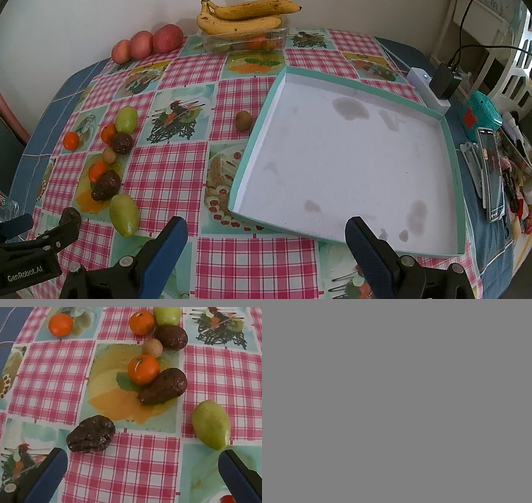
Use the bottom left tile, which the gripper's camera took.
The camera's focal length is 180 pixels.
object width the wrinkled dark avocado @ (91, 438) = 3.5 cm
range to the wrinkled dark avocado @ (91, 438) = 17.1 cm
distance from camera to the green mango @ (211, 425) = 16.3 cm
